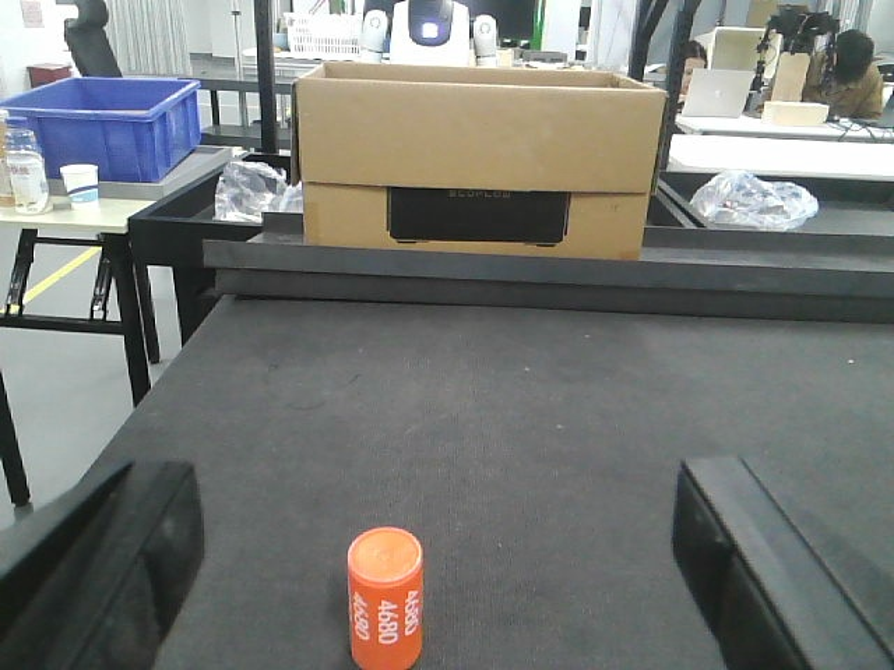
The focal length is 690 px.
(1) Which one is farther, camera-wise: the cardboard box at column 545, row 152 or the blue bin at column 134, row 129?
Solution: The blue bin
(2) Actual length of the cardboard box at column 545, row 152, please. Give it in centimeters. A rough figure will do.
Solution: 46 centimeters
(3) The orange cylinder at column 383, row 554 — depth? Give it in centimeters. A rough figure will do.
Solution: 42 centimeters
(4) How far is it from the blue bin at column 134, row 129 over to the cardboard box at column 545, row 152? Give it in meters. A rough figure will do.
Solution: 0.96 meters
